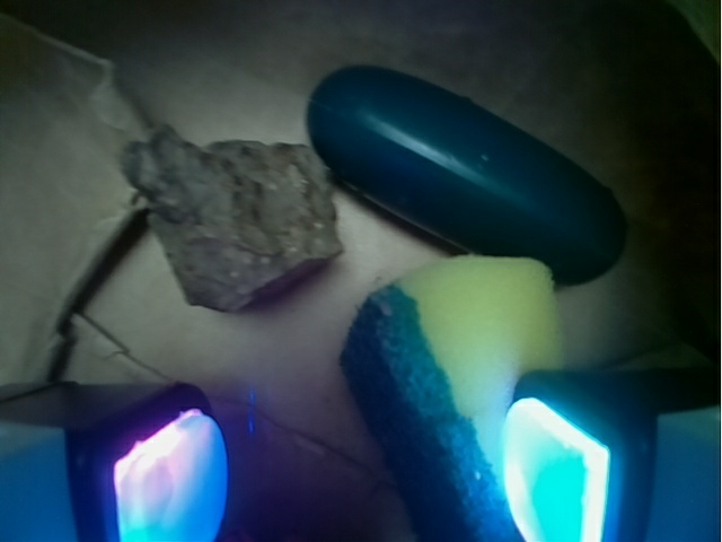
Prompt: What's the distance between the surface at [21, 19] and the surface at [260, 270]?
Response: 8.8 centimeters

Prompt: What is the direct line distance between the surface at [372, 208] and the surface at [478, 234]?
Response: 2.4 centimeters

Prompt: For this image, determine the depth of the surface at [372, 208].
Response: 8.5 centimeters

Prompt: What is the true 3D distance from the surface at [416, 178] to the surface at [595, 99]?
Response: 4.0 centimeters

Prompt: Say the depth of the surface at [478, 234].
Response: 7.3 centimeters

Prompt: Give the depth of the surface at [595, 99] relative to the camera.
Response: 7.0 centimeters

